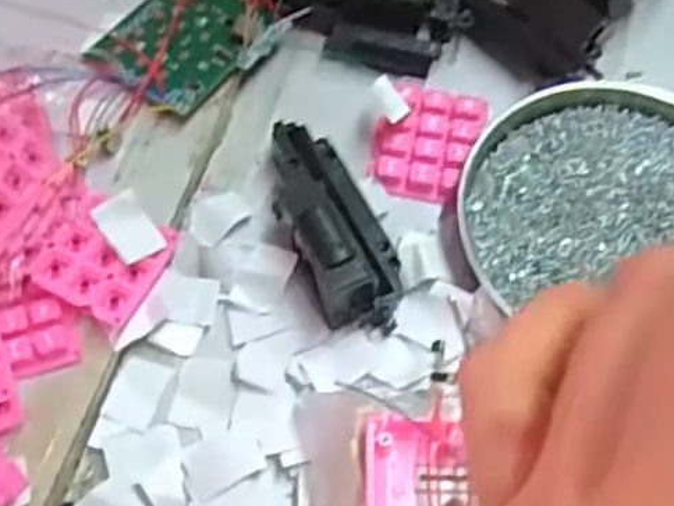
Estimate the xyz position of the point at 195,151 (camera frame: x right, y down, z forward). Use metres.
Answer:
(-0.065, -0.047, 0.417)

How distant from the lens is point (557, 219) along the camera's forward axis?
1.335ft

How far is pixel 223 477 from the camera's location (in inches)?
13.75

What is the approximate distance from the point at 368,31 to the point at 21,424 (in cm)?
23.6

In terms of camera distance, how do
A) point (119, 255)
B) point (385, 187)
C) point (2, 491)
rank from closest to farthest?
point (2, 491), point (119, 255), point (385, 187)

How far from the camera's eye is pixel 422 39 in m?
0.436

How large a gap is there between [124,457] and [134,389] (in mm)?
29

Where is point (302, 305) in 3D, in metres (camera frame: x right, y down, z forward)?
(-0.014, 0.022, 0.381)

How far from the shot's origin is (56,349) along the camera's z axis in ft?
1.182

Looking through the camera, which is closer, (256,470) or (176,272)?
(256,470)

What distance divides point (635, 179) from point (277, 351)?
6.98 inches

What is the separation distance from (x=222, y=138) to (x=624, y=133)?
0.605 feet

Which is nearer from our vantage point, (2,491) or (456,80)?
(2,491)

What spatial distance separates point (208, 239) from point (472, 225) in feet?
0.381

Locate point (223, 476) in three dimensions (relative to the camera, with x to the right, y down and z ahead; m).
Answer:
(-0.044, 0.086, 0.350)

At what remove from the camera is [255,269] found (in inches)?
15.24

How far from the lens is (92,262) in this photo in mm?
374

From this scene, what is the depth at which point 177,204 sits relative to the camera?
1.330 ft

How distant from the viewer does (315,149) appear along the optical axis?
40.1 centimetres

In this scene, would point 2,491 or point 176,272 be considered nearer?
point 2,491

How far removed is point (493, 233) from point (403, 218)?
0.040 m

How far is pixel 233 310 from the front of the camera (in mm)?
385

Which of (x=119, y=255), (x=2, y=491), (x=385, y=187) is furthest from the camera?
(x=385, y=187)
